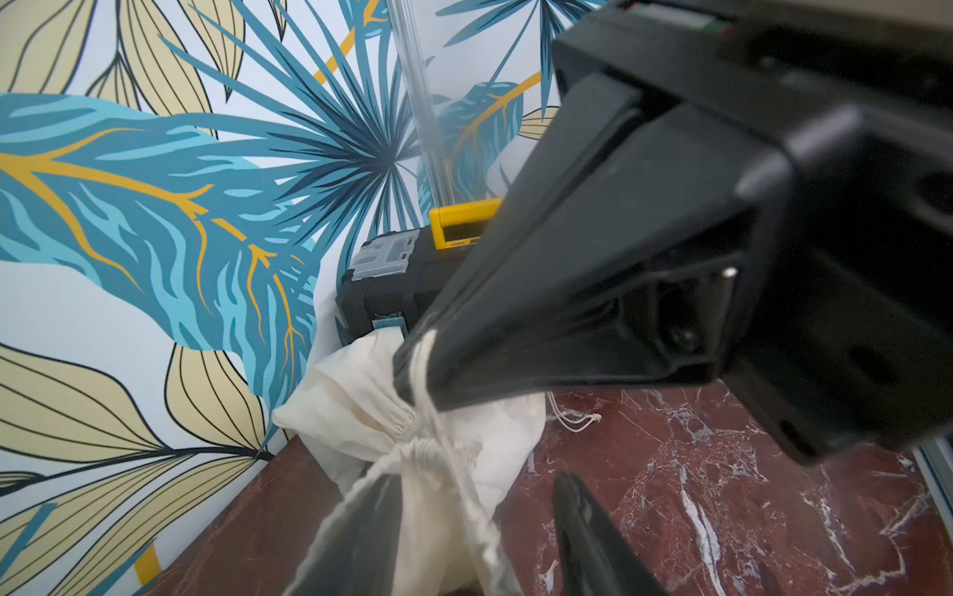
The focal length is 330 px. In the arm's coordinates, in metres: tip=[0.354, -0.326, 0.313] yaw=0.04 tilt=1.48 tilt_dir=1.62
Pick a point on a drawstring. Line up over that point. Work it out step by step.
Drawstring: at (419, 360)
Going straight down, the gripper lands at: (476, 485)
Error right in the image ≈ -0.007 m
Error up in the image ≈ 0.006 m
Image right, in the arm's axes = (cos(yaw), sin(yaw)) = (cos(0.04), sin(0.04)) = (0.999, 0.040)
Image up, in the arm's axes = (-sin(yaw), cos(yaw)) = (-0.040, 0.999)
Move = error right · image right + error up · image up = -0.007 · (0.999, 0.040) + 0.006 · (-0.040, 0.999) = (-0.007, 0.006) m
New position = tip + move = (0.354, -0.326) + (-0.007, 0.006) = (0.347, -0.320) m
Distance to move = √((-0.007)² + 0.006²) = 0.009 m
Already lined up (within 0.02 m)? 0.009 < 0.02, so yes
